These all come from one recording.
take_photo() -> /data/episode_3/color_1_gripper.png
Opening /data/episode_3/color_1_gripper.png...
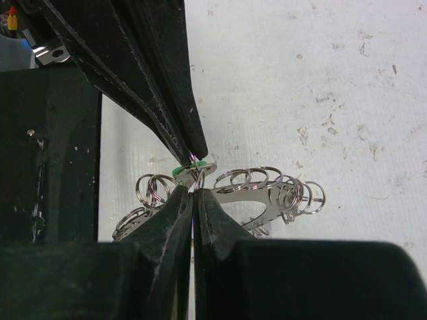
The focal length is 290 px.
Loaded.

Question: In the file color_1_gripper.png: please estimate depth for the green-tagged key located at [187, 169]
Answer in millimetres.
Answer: Depth: 155 millimetres.

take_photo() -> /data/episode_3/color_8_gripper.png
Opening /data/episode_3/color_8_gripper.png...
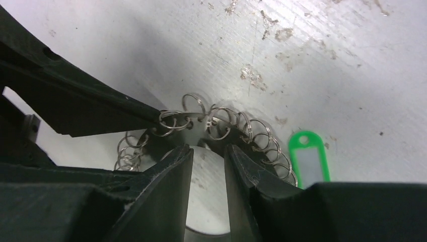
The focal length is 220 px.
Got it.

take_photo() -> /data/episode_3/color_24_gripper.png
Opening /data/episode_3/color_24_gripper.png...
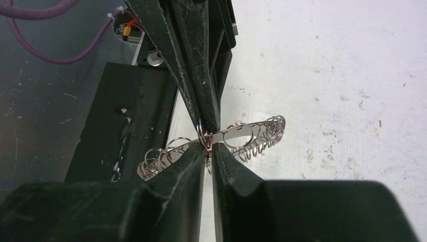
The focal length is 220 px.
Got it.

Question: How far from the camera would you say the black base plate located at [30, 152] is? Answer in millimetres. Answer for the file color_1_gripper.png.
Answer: Somewhere near 317 millimetres.

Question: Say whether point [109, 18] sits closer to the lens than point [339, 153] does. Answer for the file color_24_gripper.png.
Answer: no

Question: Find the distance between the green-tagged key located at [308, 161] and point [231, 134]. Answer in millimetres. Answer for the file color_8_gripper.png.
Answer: Best guess: 56 millimetres.

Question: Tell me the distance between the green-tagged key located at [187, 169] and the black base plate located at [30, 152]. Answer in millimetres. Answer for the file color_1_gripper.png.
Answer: Looks like 254 millimetres.

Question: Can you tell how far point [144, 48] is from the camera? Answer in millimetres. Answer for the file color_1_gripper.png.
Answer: Approximately 114 millimetres.

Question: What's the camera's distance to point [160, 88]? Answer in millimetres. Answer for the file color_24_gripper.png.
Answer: 375 millimetres or so.

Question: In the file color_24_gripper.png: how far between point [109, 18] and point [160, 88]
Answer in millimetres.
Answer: The distance is about 186 millimetres.

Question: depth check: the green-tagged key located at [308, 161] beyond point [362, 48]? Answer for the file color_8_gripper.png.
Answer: yes

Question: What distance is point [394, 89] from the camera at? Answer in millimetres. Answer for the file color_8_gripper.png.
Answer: About 121 millimetres from the camera.

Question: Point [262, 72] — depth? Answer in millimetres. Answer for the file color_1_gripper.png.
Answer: Point [262, 72] sits about 346 millimetres away.

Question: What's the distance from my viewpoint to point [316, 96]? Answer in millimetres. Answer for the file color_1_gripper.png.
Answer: Approximately 337 millimetres.

